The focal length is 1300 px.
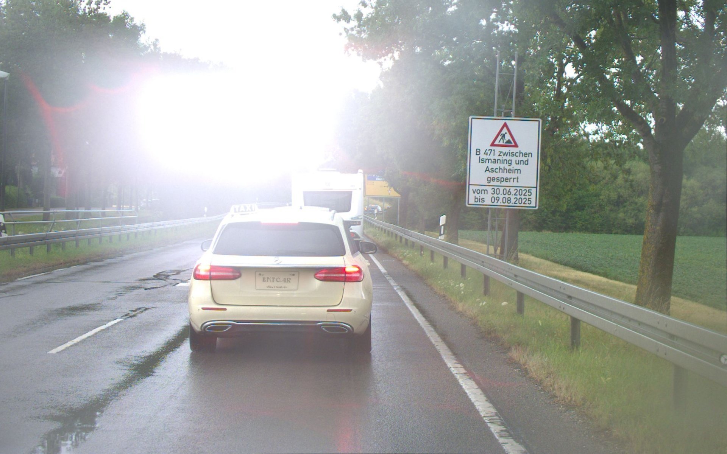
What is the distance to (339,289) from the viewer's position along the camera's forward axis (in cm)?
1215

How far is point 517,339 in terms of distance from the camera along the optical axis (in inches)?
557

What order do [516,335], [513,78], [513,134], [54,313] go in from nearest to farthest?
[516,335] → [54,313] → [513,134] → [513,78]

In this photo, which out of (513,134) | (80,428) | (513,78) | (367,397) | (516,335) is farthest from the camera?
(513,78)

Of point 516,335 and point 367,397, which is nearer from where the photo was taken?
point 367,397

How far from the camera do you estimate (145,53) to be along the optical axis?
258 feet

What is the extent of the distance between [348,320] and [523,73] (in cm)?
2981

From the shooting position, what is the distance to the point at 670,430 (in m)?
8.28

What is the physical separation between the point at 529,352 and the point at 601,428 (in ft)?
14.5

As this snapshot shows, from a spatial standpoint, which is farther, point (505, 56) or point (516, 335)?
point (505, 56)

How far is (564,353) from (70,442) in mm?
5713

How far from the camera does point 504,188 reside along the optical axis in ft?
118

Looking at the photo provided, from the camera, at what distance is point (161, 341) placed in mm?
14439

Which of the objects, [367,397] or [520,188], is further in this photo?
[520,188]

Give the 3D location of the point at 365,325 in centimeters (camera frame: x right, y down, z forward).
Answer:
(4, 96, 1221)

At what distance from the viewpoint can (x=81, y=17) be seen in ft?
222

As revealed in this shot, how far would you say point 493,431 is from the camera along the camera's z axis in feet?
28.6

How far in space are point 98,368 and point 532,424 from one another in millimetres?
4633

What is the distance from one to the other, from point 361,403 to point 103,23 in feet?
200

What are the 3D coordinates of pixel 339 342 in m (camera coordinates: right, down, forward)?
(-0.20, 1.13, 12.28)

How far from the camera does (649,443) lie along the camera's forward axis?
8013mm

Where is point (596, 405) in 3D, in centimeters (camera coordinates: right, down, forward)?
(175, 136, 966)

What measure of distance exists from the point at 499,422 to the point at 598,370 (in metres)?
2.30
